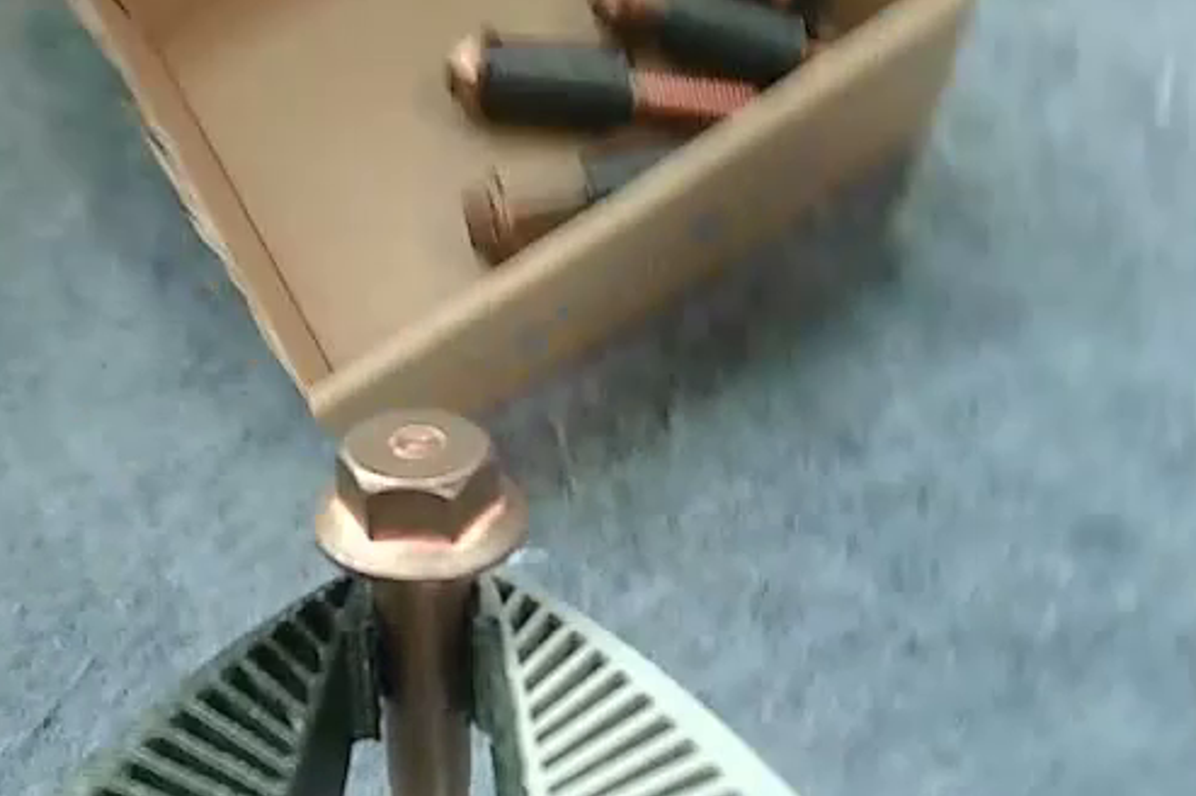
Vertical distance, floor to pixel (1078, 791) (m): 0.000
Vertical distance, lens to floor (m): 0.247
